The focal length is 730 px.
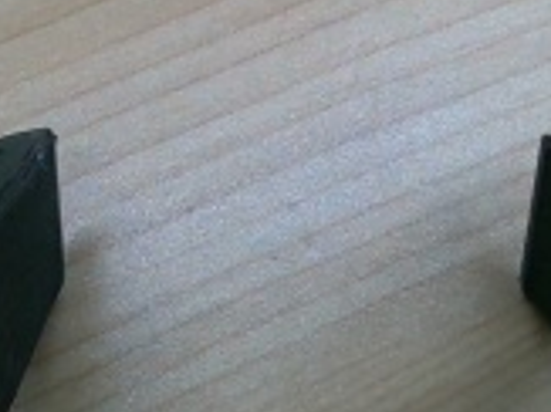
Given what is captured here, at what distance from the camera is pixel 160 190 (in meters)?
0.111

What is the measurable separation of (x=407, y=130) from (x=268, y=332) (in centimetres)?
4.0

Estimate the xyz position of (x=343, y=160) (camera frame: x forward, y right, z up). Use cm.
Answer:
(11.5, 1.0, 0.7)

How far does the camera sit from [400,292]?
107 millimetres

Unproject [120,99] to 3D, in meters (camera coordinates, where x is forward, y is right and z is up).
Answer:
(0.117, -0.026, 0.017)

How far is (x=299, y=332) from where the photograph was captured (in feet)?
0.339

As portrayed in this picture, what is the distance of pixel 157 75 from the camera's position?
119 mm

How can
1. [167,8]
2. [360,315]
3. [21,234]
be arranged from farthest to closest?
1. [167,8]
2. [360,315]
3. [21,234]

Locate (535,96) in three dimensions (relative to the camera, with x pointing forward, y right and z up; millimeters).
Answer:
(122, 43, 18)

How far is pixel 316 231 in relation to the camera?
0.359 feet

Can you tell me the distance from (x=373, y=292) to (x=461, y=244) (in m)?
0.015

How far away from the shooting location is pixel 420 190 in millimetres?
114

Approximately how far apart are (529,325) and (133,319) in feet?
0.181

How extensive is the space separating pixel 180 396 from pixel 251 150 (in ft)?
0.127

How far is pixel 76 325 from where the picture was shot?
3.99 inches

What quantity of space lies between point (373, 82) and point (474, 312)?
40mm

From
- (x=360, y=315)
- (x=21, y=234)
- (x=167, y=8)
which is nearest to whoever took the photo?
(x=21, y=234)

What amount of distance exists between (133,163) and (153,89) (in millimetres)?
14

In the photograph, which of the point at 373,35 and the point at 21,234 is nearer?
the point at 21,234

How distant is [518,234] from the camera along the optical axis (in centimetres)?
11.2

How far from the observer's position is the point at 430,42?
126 mm

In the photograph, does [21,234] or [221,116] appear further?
[221,116]

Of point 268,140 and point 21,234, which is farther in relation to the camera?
point 268,140
